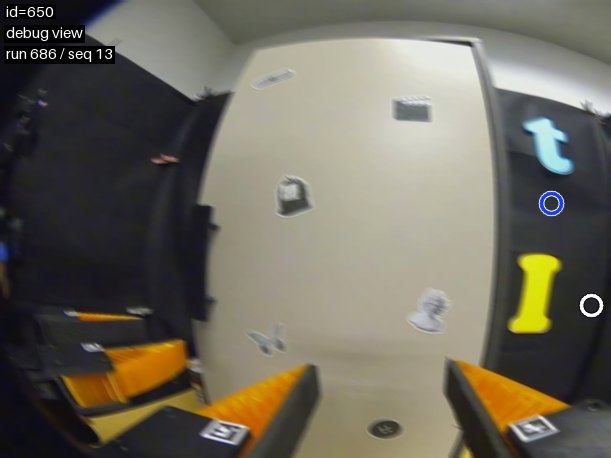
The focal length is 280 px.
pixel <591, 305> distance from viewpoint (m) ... 0.46
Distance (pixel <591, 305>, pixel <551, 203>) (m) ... 0.44
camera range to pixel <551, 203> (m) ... 0.58
